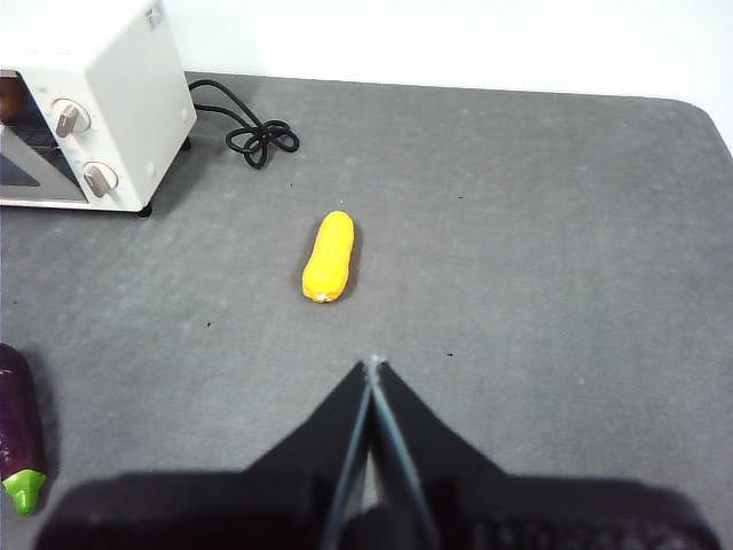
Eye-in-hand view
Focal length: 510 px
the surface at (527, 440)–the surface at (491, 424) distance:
0.032 m
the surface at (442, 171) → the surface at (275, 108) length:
0.293 m
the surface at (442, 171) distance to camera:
0.699 m
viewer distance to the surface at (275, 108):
0.804 m
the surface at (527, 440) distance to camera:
0.445 m
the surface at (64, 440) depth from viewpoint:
0.442 m
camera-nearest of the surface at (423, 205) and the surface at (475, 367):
the surface at (475, 367)
